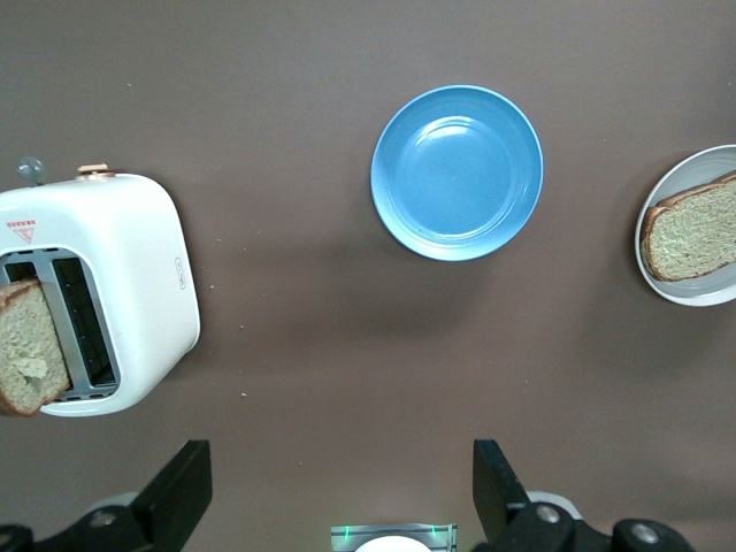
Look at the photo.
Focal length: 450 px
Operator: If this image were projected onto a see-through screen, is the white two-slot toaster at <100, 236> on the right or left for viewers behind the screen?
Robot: right
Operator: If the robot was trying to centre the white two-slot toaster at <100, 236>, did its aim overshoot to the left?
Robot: no
